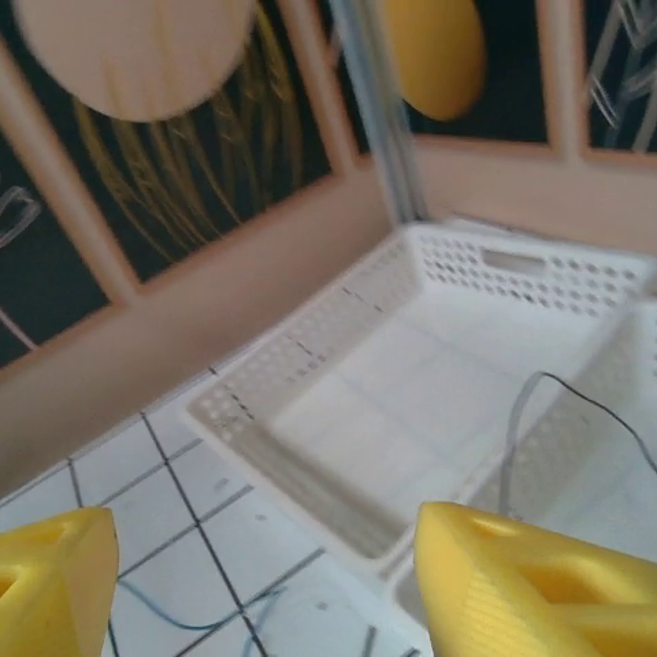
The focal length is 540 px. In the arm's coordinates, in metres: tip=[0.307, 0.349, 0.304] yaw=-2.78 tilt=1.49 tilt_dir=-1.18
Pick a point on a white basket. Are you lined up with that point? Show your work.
White basket: at (392, 411)
Spot straight below the gripper: below the image
Offset right in the image: about 0.030 m
Offset up in the image: about 0.330 m
Image right, in the arm's axes = (cos(yaw), sin(yaw)) = (cos(-2.78), sin(-2.78)) = (-0.935, -0.354)
Image up, in the arm's axes = (-sin(yaw), cos(yaw)) = (0.354, -0.935)
Move = offset right * image right + offset up * image up = 0.030 * (-0.935, -0.354) + 0.330 * (0.354, -0.935) = (0.089, -0.319) m
Target = tip + move = (0.307, 0.349) + (0.089, -0.319) = (0.396, 0.030) m
Length of the move = sqrt(0.089^2 + (-0.319)^2) = 0.331 m
Lined up (within 0.02 m)? 0.331 >= 0.02, so no
